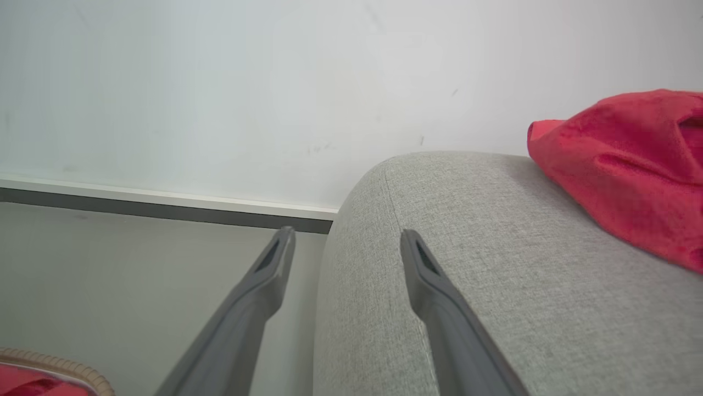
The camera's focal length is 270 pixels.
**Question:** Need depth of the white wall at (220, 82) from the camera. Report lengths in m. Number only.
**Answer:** 0.430

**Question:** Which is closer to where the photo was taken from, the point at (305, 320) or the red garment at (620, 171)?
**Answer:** red garment at (620, 171)

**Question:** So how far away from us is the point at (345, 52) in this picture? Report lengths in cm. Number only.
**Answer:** 41.2

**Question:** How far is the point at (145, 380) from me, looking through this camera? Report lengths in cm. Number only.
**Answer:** 34.3

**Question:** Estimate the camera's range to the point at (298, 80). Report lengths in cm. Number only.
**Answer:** 43.5

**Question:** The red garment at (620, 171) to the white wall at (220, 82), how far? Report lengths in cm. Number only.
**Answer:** 50.0

